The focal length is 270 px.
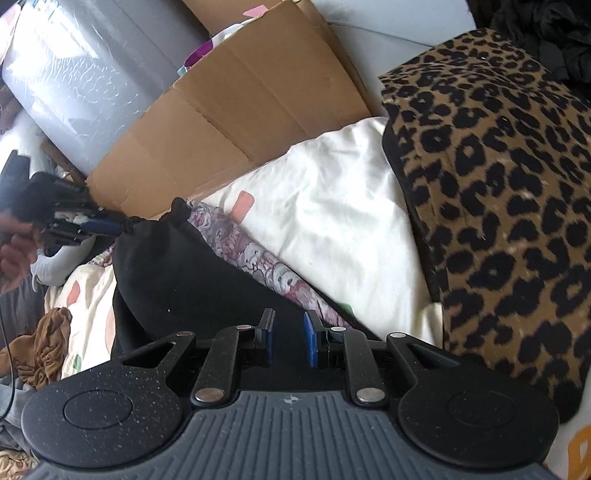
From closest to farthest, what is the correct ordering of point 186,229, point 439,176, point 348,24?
point 439,176
point 348,24
point 186,229

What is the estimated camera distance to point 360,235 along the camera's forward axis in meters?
0.23

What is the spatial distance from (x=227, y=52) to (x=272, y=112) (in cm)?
11.7

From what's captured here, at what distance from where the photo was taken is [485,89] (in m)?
0.14

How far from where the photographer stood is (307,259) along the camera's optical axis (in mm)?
256

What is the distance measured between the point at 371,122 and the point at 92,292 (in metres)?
0.70

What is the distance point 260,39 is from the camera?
26.4cm

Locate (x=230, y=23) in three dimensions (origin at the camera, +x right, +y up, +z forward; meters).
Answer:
(-0.148, 0.542, 0.474)

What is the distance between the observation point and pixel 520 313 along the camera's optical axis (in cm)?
11.0

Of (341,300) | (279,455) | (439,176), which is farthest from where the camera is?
(341,300)

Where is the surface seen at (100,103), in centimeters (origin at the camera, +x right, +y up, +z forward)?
(-44.1, 33.8, 44.7)

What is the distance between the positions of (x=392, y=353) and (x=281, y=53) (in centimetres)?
35.1

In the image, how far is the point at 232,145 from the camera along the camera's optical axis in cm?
44.1

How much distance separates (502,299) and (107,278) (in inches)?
27.17

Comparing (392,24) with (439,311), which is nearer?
(439,311)

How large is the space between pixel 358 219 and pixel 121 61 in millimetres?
561

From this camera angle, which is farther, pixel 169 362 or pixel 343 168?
pixel 343 168

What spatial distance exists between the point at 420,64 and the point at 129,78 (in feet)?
1.76

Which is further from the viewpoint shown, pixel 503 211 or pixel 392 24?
pixel 392 24

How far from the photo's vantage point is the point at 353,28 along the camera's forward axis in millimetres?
257

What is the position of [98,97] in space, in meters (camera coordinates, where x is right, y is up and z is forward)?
(-0.443, 0.349, 0.433)

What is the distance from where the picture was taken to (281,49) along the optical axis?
277 mm

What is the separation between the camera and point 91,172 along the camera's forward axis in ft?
2.05
